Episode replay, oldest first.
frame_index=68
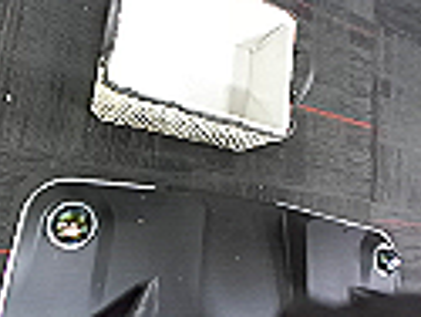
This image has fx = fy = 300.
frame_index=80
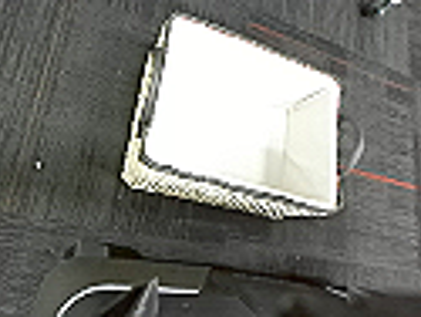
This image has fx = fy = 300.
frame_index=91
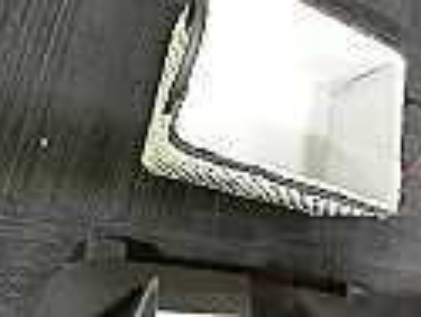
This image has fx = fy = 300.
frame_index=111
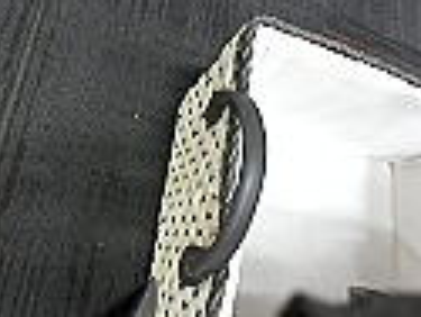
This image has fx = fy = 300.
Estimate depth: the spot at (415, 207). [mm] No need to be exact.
459

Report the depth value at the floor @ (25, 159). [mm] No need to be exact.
311

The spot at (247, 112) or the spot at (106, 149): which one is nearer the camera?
spot at (247, 112)

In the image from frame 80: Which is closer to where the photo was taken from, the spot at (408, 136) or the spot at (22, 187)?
spot at (22, 187)

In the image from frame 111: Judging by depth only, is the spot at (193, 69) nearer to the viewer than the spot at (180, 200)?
No.

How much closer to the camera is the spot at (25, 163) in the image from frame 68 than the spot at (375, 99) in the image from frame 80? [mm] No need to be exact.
401

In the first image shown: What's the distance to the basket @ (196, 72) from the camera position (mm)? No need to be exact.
740

